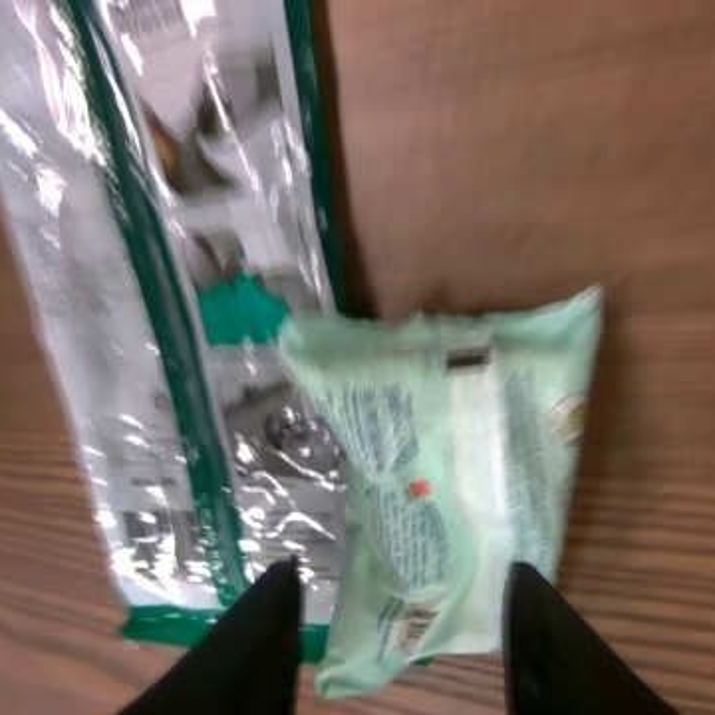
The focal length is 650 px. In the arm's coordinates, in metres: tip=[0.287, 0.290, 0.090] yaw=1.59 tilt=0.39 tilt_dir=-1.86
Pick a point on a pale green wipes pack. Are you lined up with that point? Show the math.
Pale green wipes pack: pixel (445, 396)
Spot straight below the gripper: (506, 425)
Gap right in the image: about -0.014 m
Gap up in the image: about 0.006 m
Image right, in the arm's axes = (cos(yaw), sin(yaw)) = (cos(1.59), sin(1.59)) = (-0.019, 1.000)
Image up, in the arm's axes = (-sin(yaw), cos(yaw)) = (-1.000, -0.019)
Move = gap right * image right + gap up * image up = -0.014 * (-0.019, 1.000) + 0.006 * (-1.000, -0.019) = (-0.006, -0.014) m
Goal = tip + move = (0.287, 0.290) + (-0.006, -0.014) = (0.281, 0.276) m
Distance to move = sqrt((-0.006)^2 + (-0.014)^2) = 0.015 m
Lined up (within 0.02 m)? 0.015 < 0.02, so yes
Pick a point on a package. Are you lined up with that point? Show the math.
Package: pixel (145, 102)
Spot straight below the gripper: (506, 425)
Gap right in the image: about -0.118 m
Gap up in the image: about 0.076 m
Image right, in the arm's axes = (cos(yaw), sin(yaw)) = (cos(1.59), sin(1.59)) = (-0.019, 1.000)
Image up, in the arm's axes = (-sin(yaw), cos(yaw)) = (-1.000, -0.019)
Move = gap right * image right + gap up * image up = -0.118 * (-0.019, 1.000) + 0.076 * (-1.000, -0.019) = (-0.074, -0.119) m
Goal = tip + move = (0.287, 0.290) + (-0.074, -0.119) = (0.213, 0.171) m
Distance to move = sqrt((-0.074)^2 + (-0.119)^2) = 0.140 m
Lined up (within 0.02 m)? 0.140 >= 0.02, so no
